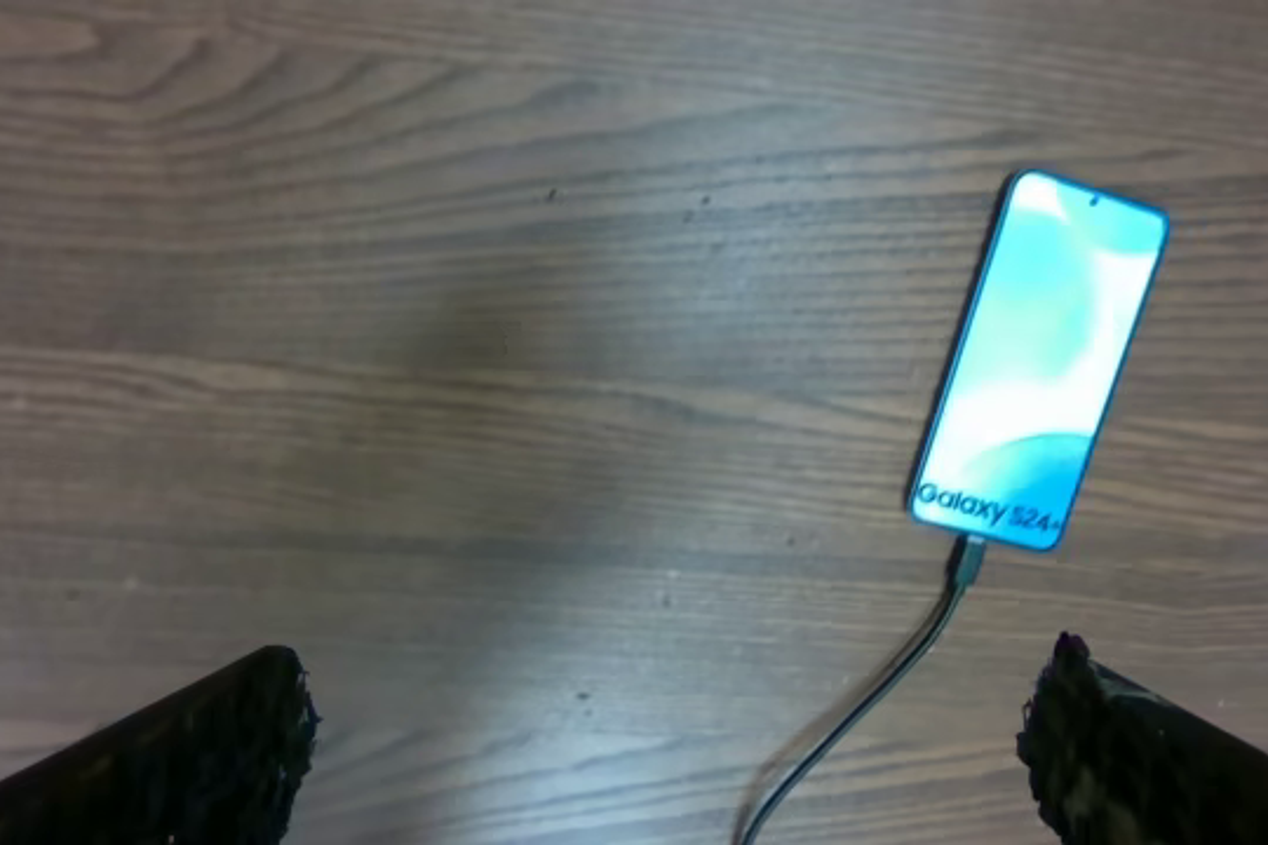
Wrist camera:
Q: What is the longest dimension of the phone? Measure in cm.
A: 16 cm end to end.
